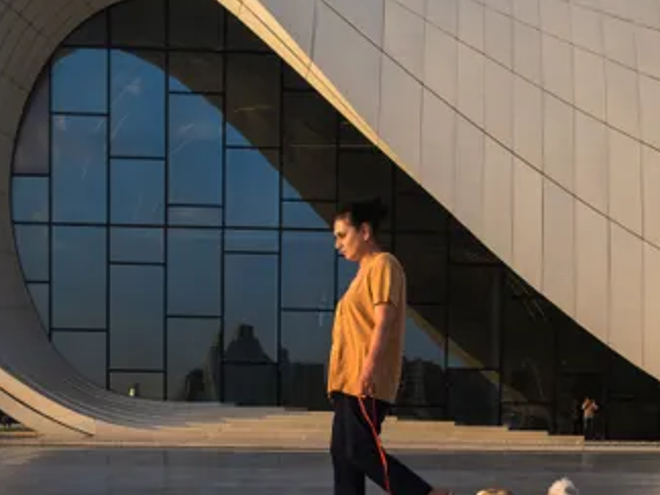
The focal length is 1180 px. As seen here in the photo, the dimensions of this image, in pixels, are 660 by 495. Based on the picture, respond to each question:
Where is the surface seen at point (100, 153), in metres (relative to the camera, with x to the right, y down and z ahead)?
(-4.33, -1.78, 22.85)

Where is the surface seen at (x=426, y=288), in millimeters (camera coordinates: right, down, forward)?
(1801, 758, 21860)

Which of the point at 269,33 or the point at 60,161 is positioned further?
the point at 60,161

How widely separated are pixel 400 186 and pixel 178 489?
12.8m

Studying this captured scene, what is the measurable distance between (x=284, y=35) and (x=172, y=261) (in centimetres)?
677

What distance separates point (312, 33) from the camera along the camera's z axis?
17143 millimetres

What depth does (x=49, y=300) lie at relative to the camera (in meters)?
22.6

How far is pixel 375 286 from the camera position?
673 centimetres

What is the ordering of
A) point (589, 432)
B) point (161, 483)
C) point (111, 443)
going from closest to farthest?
1. point (161, 483)
2. point (111, 443)
3. point (589, 432)

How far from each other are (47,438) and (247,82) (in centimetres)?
842

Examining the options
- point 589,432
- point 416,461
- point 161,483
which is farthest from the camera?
point 589,432

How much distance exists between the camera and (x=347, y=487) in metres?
6.79

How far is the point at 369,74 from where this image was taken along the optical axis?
17070mm

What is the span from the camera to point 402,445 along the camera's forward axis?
17147 mm

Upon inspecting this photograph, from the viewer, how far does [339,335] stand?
6913mm

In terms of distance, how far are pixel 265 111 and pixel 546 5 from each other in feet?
21.4

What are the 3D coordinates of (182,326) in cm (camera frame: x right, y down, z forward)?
(-275, 149, 2235)

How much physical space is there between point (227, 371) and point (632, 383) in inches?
295

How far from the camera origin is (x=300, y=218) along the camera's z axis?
22.3 m

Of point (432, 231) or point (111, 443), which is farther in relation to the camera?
point (432, 231)

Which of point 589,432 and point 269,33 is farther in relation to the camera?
point 589,432

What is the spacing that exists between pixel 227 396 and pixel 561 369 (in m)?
6.22

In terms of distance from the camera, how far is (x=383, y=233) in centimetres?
2206
